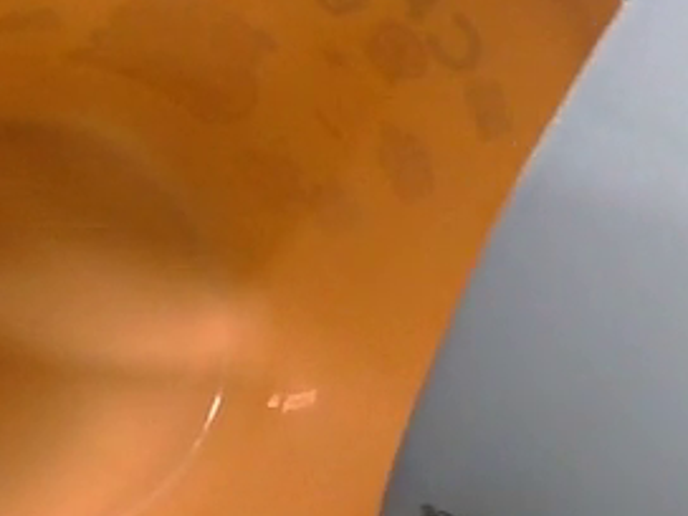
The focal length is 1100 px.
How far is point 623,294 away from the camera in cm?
13.4

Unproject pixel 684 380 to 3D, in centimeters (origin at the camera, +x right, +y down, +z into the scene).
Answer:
(3.9, 1.5, 13.3)

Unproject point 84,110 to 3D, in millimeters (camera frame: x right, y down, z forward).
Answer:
(-106, -59, 444)

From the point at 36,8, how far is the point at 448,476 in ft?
0.91

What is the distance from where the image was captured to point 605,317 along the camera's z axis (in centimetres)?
13.5

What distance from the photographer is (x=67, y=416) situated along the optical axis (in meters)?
0.44

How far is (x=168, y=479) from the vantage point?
44.9 centimetres

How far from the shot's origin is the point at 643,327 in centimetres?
13.4

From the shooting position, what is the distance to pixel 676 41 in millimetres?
128

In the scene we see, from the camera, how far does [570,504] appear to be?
0.14 metres

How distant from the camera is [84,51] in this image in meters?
0.41

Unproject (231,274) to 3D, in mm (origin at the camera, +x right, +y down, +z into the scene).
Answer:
(-48, 8, 456)

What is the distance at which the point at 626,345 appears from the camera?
0.442 ft

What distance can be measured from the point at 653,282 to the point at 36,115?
0.35m
